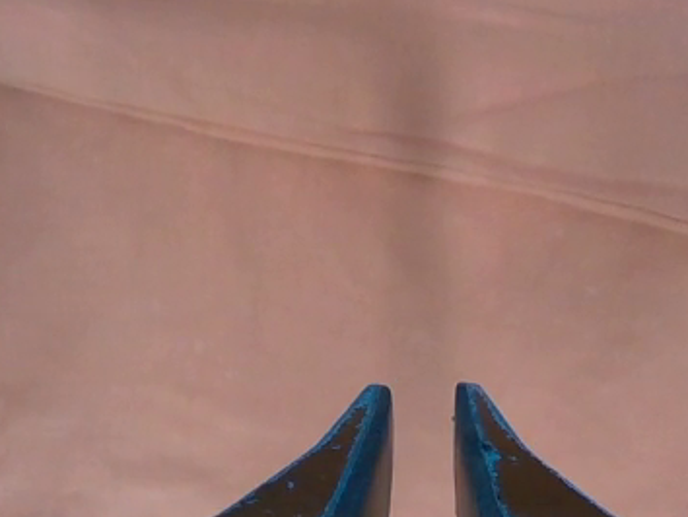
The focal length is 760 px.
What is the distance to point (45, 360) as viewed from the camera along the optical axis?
208 mm

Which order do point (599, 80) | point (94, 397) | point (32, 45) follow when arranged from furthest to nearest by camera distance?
point (94, 397), point (32, 45), point (599, 80)

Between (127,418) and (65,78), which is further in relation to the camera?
(127,418)

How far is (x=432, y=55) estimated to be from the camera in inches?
6.60

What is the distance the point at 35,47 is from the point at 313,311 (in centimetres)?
8.7

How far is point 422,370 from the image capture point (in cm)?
19.0

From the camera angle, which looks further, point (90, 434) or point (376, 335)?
point (90, 434)

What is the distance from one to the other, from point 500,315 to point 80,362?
0.109m

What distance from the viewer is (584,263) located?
174 mm

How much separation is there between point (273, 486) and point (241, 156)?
0.340ft

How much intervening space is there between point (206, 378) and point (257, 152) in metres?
0.061

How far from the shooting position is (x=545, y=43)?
0.162m

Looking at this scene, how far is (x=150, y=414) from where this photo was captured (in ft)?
0.680

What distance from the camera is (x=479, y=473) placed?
96 millimetres

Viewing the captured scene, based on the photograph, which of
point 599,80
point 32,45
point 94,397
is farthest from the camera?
point 94,397

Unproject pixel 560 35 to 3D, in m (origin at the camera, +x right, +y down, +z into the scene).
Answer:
(0.047, -0.048, 0.161)

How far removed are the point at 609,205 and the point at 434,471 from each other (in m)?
0.083

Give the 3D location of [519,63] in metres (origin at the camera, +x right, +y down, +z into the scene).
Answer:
(0.038, -0.043, 0.165)

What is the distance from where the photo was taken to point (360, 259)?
0.184 meters

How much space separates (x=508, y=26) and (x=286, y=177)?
0.061 metres

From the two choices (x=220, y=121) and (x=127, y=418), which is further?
(x=127, y=418)

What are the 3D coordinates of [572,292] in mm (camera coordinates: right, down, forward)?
(55, 8, 177)

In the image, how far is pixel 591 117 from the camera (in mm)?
165
